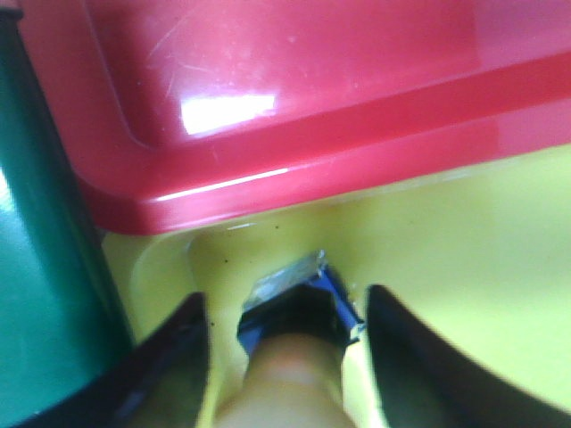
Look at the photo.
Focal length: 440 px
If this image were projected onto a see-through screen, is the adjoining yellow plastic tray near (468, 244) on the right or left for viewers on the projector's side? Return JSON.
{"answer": "right"}
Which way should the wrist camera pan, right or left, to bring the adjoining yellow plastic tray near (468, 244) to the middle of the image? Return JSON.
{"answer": "right"}
